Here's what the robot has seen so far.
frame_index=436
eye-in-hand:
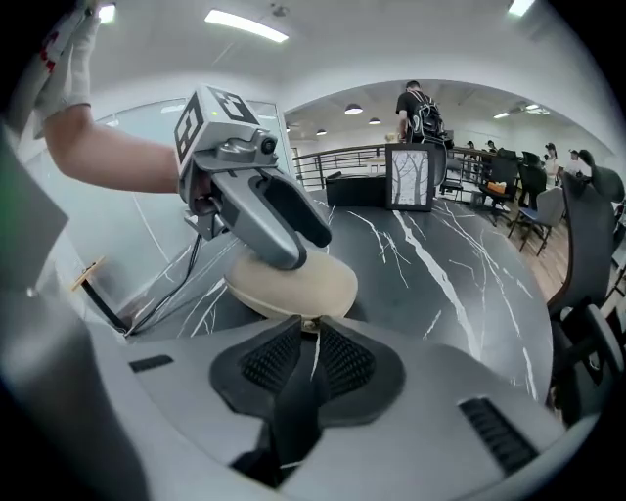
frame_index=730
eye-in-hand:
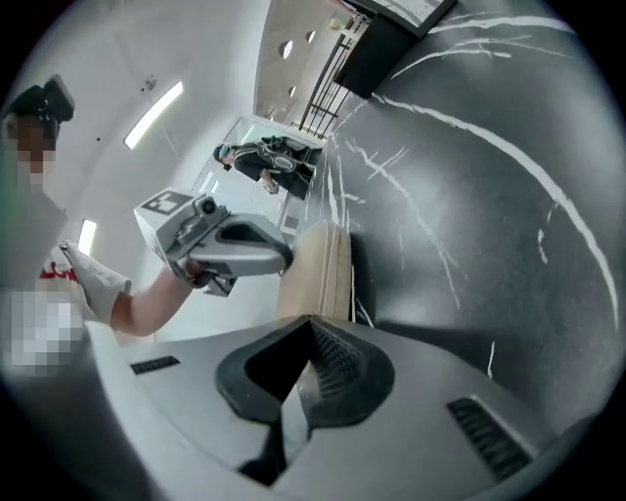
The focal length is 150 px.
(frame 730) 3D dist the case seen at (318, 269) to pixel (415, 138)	14.6 centimeters.
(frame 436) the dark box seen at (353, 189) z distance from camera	36.4 centimeters.
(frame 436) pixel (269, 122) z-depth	267.9 centimeters.
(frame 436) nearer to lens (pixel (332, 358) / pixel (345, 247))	Pixel (332, 358).
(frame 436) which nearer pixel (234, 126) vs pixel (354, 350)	Pixel (354, 350).
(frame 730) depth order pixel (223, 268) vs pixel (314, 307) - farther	Pixel (223, 268).
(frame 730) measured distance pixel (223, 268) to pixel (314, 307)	9.6 centimeters.
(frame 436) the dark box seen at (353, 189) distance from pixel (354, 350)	36.9 centimeters.
